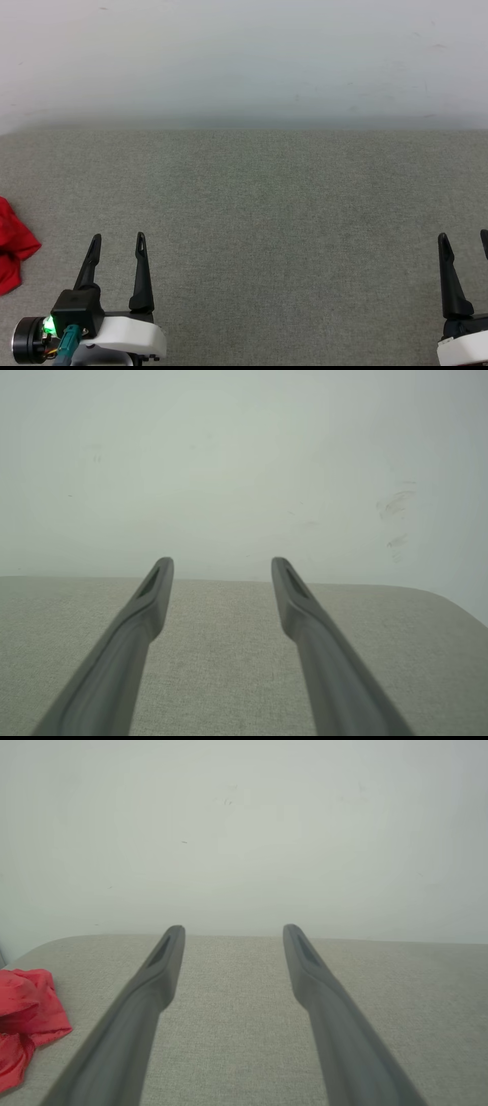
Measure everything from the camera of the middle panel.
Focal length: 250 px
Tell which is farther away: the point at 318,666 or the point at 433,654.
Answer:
The point at 433,654.
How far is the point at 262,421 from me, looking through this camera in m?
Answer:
0.563 meters.
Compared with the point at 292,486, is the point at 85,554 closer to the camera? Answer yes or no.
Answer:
No.
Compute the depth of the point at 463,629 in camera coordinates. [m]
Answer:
0.371 meters.
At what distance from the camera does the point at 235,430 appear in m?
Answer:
0.572 meters.
